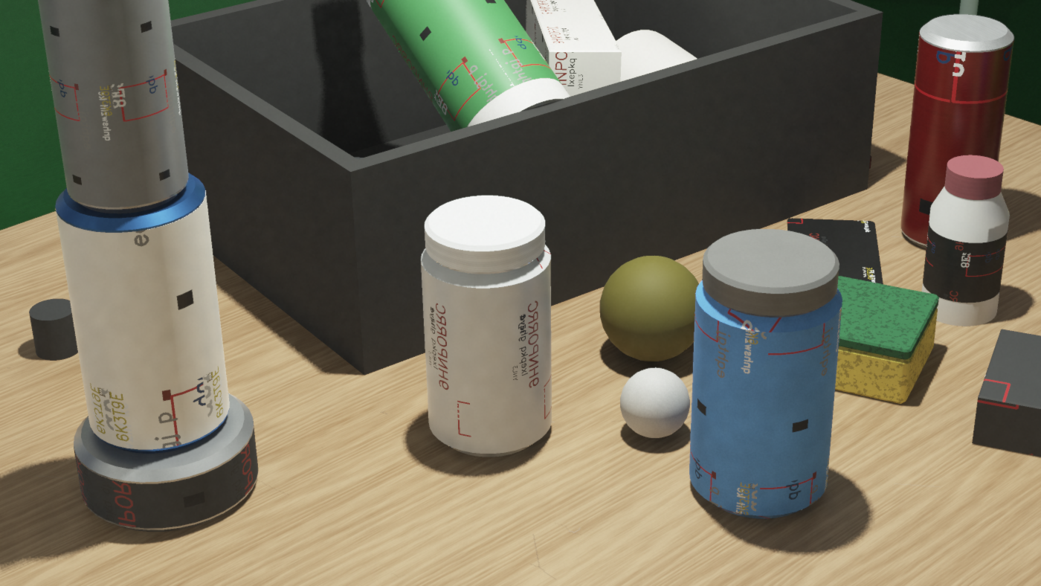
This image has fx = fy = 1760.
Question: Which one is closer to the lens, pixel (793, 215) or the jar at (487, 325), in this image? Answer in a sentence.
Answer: That would be the jar at (487, 325).

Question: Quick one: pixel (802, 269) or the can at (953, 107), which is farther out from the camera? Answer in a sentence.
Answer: It's the can at (953, 107).

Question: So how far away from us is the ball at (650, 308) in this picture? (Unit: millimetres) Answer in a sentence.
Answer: It's about 917 millimeters away.

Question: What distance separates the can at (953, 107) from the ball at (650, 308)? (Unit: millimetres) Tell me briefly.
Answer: Just about 234 millimeters.

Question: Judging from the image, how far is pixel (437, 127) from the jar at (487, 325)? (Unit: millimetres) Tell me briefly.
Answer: Close to 421 millimeters.

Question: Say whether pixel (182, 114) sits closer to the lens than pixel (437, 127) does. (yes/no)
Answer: Yes.

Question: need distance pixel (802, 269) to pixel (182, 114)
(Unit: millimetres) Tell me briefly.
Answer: Looks like 431 millimeters.

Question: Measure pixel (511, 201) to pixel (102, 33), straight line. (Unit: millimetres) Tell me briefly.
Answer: ~224 millimeters

